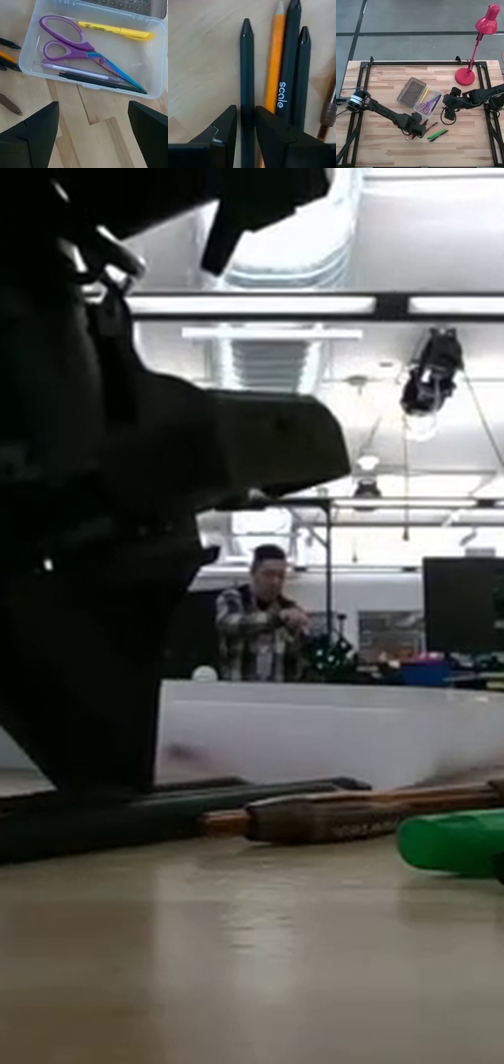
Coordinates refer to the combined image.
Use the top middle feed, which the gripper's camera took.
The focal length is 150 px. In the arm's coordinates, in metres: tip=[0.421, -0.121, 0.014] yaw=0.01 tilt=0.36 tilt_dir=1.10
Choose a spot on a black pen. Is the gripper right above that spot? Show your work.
Black pen: at (246, 84)
Where the gripper would land: (246, 112)
Error right in the image ≈ -0.002 m
Error up in the image ≈ 0.020 m
Image right, in the arm's axes = (cos(yaw), sin(yaw)) = (cos(0.01), sin(0.01)) = (1.000, 0.010)
Image up, in the arm's axes = (-sin(yaw), cos(yaw)) = (-0.010, 1.000)
Move = error right × image right + error up × image up = -0.002 × (1.000, 0.010) + 0.020 × (-0.010, 1.000) = (-0.002, 0.020) m
New position = tip + move = (0.421, -0.121) + (-0.002, 0.020) = (0.419, -0.101) m
Distance to move = √((-0.002)² + 0.020²) = 0.02010 m
Lined up (within 0.02 m)? 0.02010 ≥ 0.02, so no
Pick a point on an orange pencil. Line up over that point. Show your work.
Orange pencil: at (274, 65)
Where the gripper would land: (246, 112)
Error right in the image ≈ 0.018 m
Error up in the image ≈ 0.033 m
Image right, in the arm's axes = (cos(yaw), sin(yaw)) = (cos(0.01), sin(0.01)) = (1.000, 0.010)
Image up, in the arm's axes = (-sin(yaw), cos(yaw)) = (-0.010, 1.000)
Move = error right × image right + error up × image up = 0.018 × (1.000, 0.010) + 0.033 × (-0.010, 1.000) = (0.018, 0.033) m
New position = tip + move = (0.421, -0.121) + (0.018, 0.033) = (0.439, -0.088) m
Distance to move = √(0.018² + 0.033²) = 0.038 m
Lined up before the move (within 0.02 m)? 0.038 ≥ 0.02, so no
